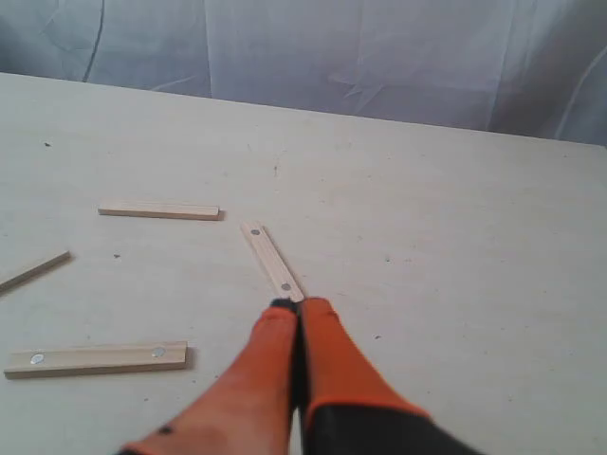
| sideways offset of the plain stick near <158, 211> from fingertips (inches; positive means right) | -5 |
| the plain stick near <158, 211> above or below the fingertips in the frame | above |
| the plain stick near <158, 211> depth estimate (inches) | 18 |
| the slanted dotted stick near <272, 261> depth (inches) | 16 |
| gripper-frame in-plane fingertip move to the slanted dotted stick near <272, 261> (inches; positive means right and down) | -1, 4 |
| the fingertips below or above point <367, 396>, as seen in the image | above |
